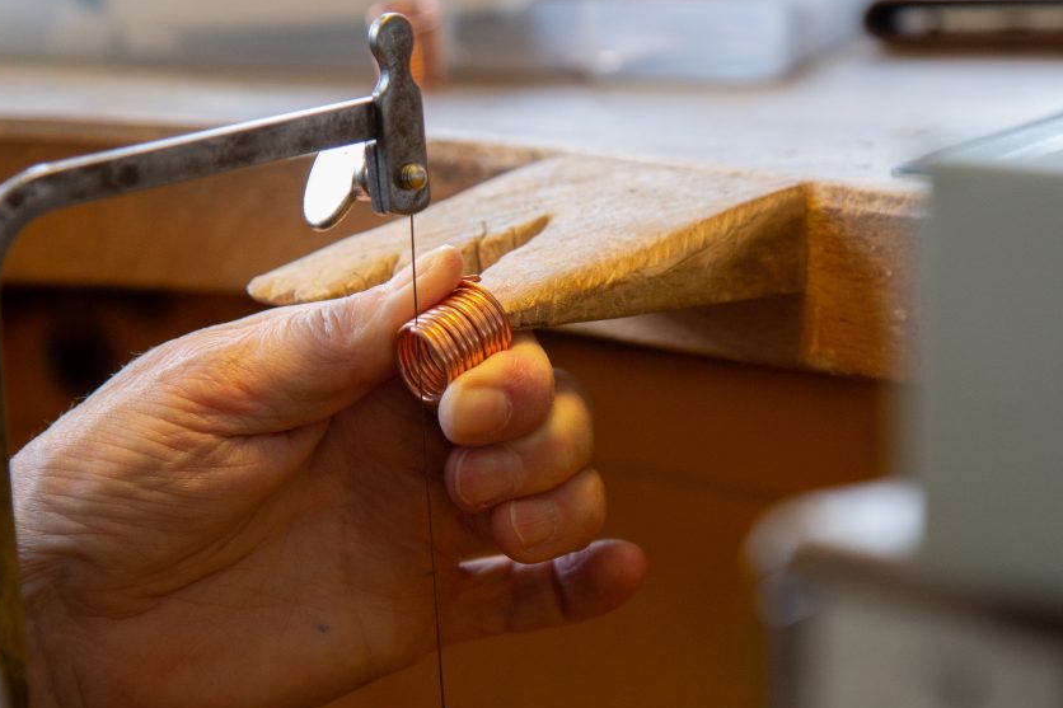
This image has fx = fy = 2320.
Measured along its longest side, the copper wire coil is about 2.2 cm.
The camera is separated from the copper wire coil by 41.2 cm.
